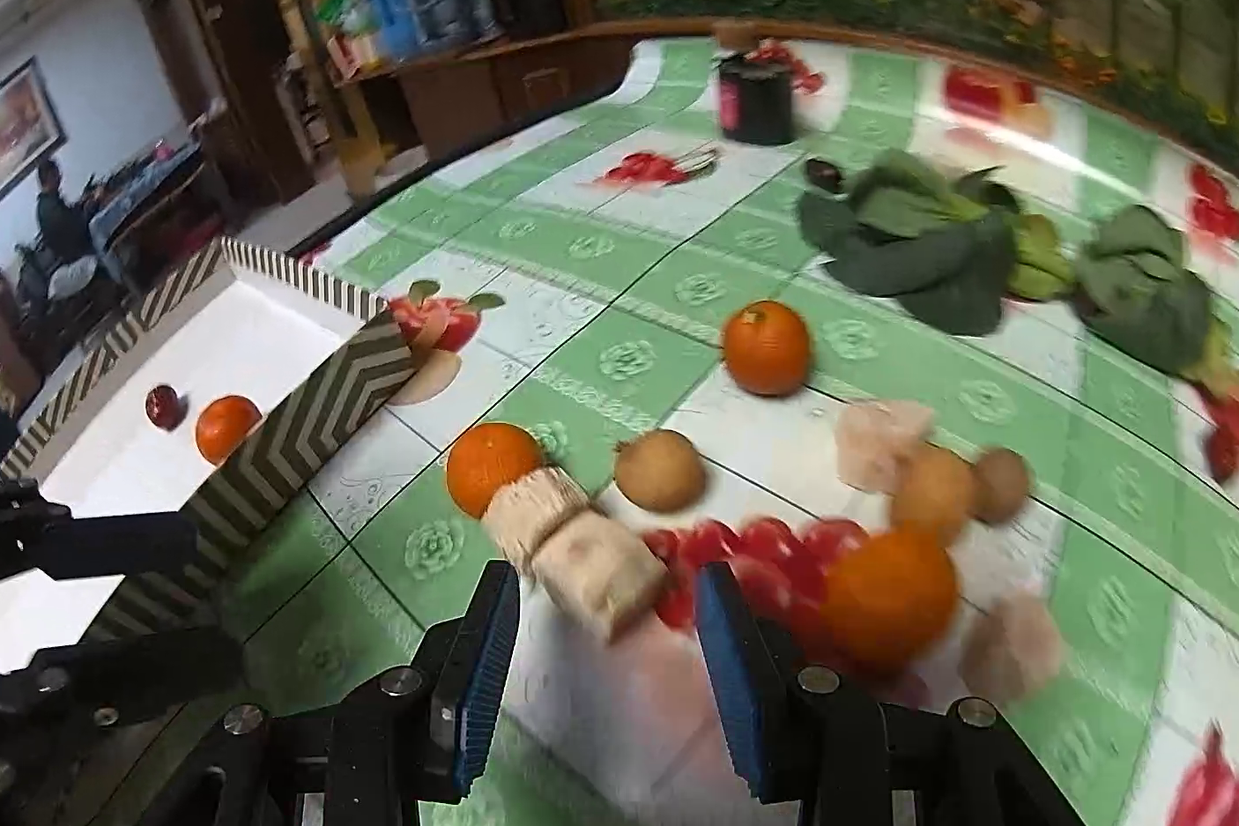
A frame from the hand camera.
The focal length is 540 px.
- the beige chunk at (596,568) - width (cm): 2.5
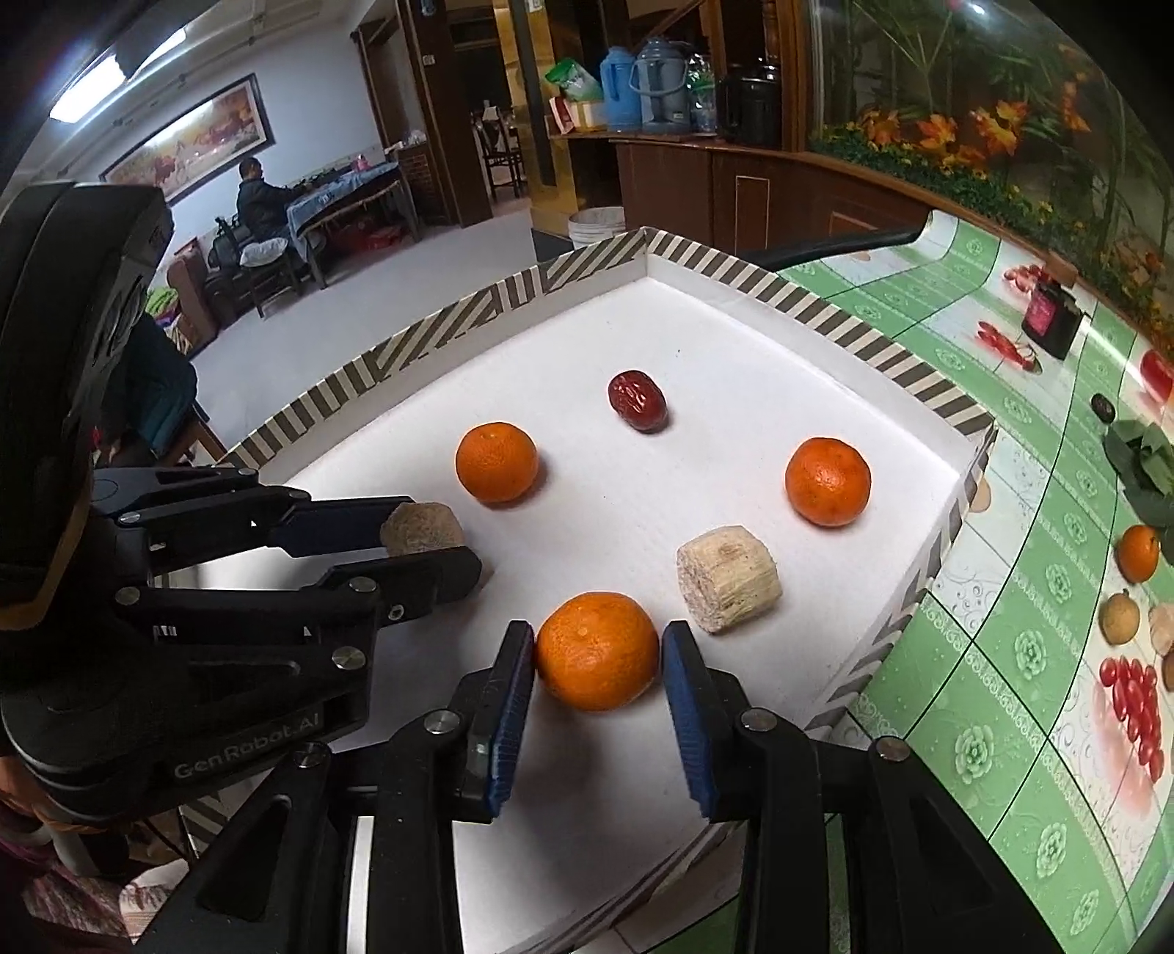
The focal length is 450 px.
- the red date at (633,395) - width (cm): 2.0
